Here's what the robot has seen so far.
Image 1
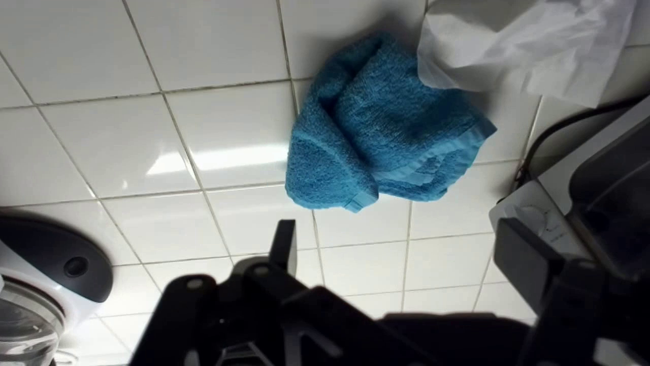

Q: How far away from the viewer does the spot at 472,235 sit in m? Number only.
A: 0.460
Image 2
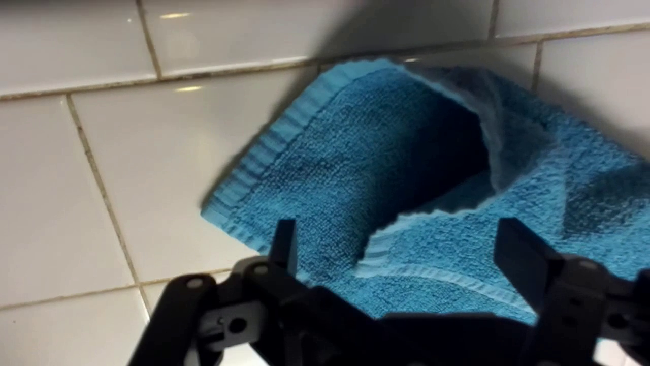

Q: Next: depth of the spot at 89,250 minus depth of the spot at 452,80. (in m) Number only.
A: 0.027
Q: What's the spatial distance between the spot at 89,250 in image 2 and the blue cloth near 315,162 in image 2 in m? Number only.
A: 0.128
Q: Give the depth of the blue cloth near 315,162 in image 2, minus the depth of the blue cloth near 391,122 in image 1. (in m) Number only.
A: -0.117
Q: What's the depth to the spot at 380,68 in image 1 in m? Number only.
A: 0.285
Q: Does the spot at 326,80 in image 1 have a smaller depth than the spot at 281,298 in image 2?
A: No.
